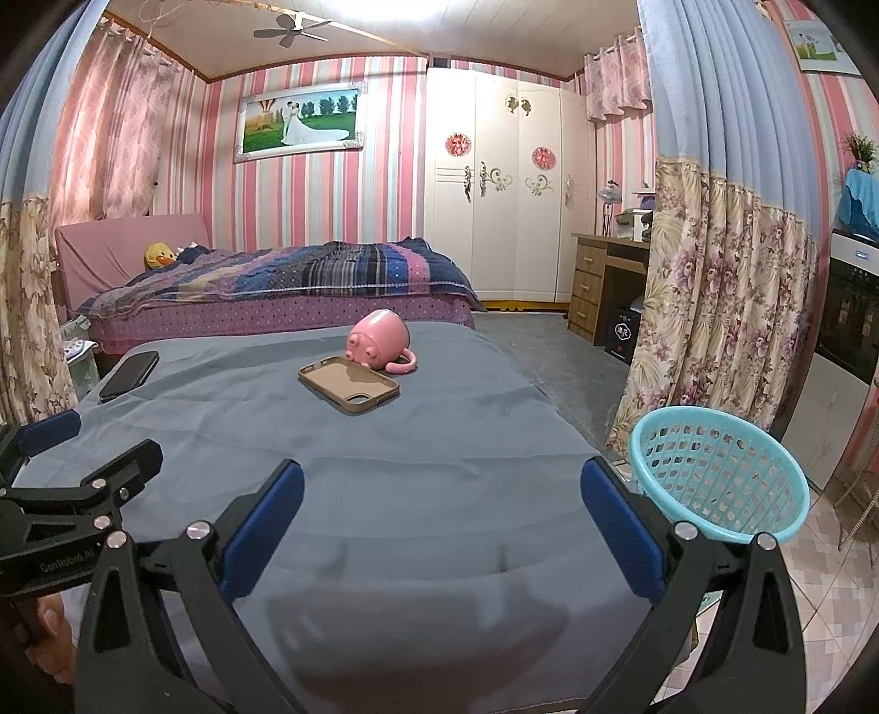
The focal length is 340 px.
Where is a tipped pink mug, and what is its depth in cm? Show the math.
Position in the image: (379, 341)
Endpoints: (349, 332), (409, 346)
Span in the image = sqrt((409 - 349)**2 + (346 - 332)**2) = 62 px
Actual span ~ 8.9 cm
Depth = focal length * actual span / span in the image = 340 * 8.9 / 62 = 48.8 cm
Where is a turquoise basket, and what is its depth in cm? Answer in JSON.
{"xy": [720, 478], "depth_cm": 33.8}
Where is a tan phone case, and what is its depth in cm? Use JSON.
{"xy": [349, 386], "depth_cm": 42.2}
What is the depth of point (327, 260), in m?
1.400
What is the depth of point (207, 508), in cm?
21.4
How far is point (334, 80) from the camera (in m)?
2.358
